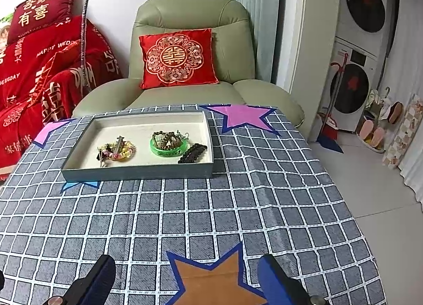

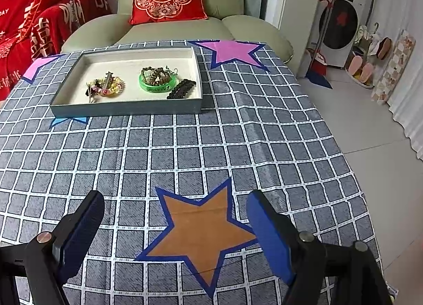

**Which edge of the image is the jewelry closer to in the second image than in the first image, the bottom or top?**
top

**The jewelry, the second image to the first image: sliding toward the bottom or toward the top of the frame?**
toward the bottom

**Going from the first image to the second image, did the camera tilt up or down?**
down

